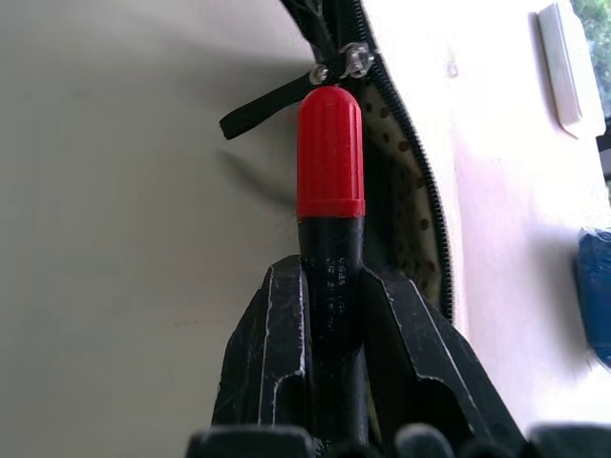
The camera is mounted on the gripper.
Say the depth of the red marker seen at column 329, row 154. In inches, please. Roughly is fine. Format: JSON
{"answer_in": 4}

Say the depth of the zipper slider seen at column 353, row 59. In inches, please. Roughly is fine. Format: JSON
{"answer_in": 5}

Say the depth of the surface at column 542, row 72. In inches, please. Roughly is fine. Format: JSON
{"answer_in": 18}

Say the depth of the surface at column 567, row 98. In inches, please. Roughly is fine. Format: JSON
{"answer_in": 17}

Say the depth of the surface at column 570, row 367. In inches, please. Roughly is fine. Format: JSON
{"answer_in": 14}

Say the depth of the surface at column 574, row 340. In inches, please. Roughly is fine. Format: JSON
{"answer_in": 15}

